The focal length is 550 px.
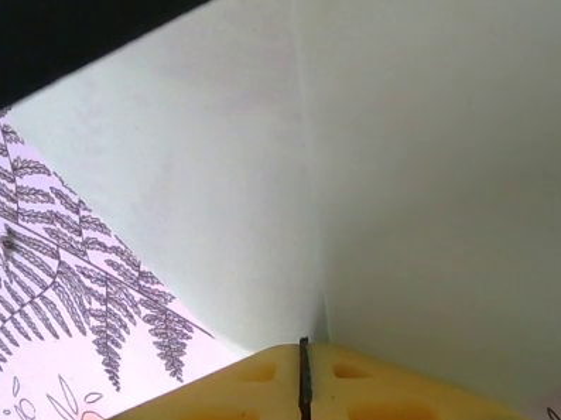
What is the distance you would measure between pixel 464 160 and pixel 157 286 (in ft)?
0.21

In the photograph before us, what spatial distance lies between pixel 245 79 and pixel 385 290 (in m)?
0.04

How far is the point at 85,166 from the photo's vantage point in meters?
0.11

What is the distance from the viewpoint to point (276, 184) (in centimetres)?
8.8

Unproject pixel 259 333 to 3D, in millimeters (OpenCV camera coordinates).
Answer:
(-4, 22, 102)

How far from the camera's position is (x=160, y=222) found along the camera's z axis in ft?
0.34

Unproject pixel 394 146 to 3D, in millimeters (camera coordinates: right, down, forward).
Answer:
(16, -9, 77)

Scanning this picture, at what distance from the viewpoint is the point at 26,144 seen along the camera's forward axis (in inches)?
4.43

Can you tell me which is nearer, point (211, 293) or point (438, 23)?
point (438, 23)

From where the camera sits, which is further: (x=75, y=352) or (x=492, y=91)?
(x=75, y=352)

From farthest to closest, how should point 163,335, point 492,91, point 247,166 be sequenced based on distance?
point 163,335 → point 247,166 → point 492,91

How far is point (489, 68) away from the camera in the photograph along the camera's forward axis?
0.07 m

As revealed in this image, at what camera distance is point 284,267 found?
93 millimetres

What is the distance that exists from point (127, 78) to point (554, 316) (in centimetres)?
7.6

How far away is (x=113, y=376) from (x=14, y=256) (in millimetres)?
35

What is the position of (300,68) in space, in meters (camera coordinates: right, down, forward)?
(0.003, -0.021, 0.079)

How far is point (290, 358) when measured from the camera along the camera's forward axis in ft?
0.28

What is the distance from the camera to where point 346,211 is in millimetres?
84

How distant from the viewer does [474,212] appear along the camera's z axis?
0.07 m

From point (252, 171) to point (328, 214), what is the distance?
0.01 meters

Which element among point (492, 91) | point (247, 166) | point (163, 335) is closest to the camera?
point (492, 91)

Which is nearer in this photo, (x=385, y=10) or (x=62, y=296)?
(x=385, y=10)
